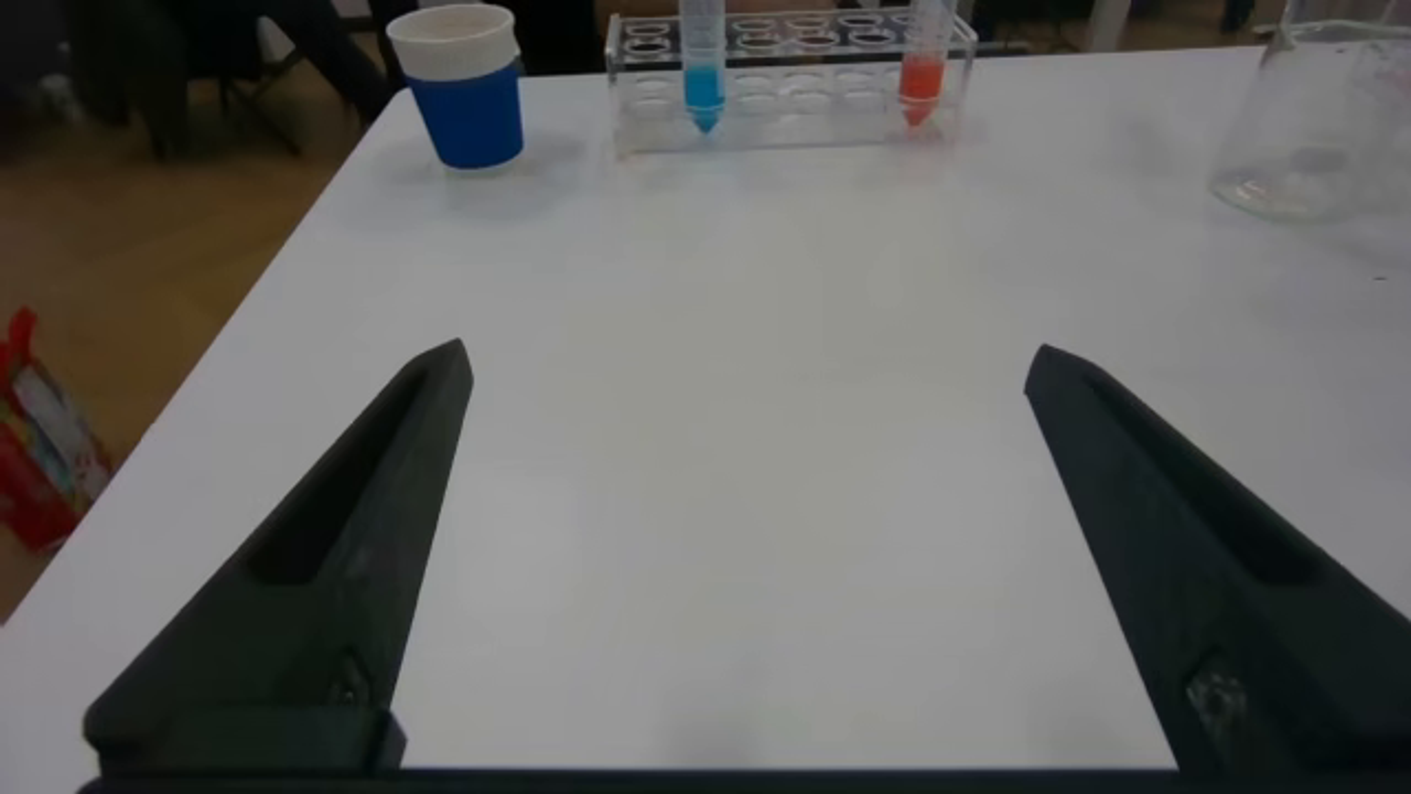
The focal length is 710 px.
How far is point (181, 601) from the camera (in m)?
0.25
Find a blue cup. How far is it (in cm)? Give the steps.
Location: (453, 40)
Edges: (413, 94), (517, 78)
Size in pixels = √((517 − 413)² + (94 − 78)²) = 105 px
Actual size ≈ 6.5 cm
Depth = focal length × actual size / size in pixels = 710 × 6.5 / 105 = 44.0 cm
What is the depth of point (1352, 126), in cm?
36.7
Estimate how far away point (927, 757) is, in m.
0.20
